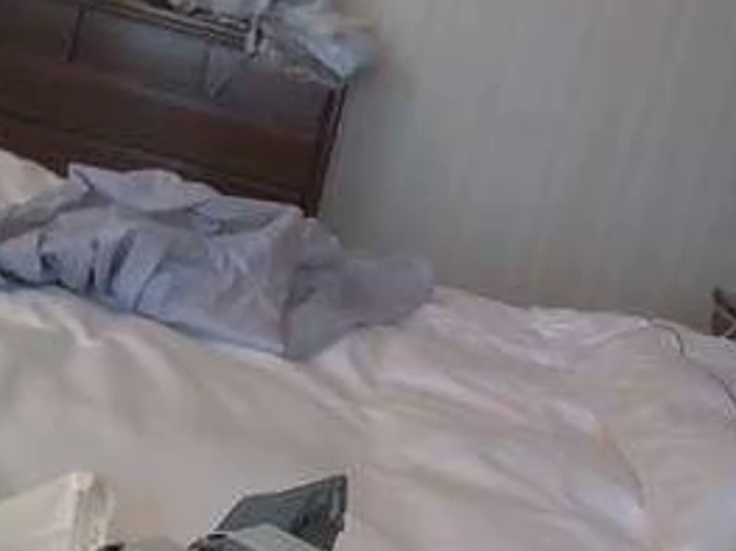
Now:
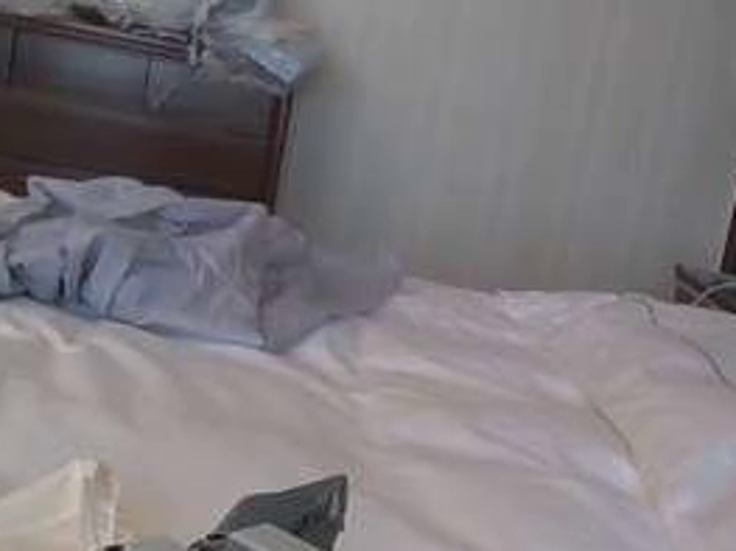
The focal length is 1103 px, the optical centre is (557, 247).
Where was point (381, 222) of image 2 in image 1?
[426, 221]
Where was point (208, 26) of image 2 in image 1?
[268, 16]
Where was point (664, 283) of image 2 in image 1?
[701, 308]
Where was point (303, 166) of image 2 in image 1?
[352, 160]
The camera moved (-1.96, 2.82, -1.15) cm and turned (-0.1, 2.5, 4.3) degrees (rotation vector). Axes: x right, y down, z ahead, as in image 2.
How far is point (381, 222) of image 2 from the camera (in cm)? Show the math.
Match in image 1: (426, 221)
Lens distortion: small
With the camera's turn undone = (426, 221) rotated by (0.1, -2.5, -4.3) degrees = (375, 231)
Disparity in y = 231 - 222 = 9 px, too small to triangulate
Estimated depth ≈ 375.1 cm
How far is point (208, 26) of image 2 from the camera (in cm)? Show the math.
Match in image 1: (268, 16)
Lens distortion: small
With the camera's turn undone = (268, 16) rotated by (0.1, -2.5, -4.3) degrees = (199, 35)
Disparity in x = 199 - 208 = -9 px, too small to triangulate
Estimated depth ≈ 306.9 cm
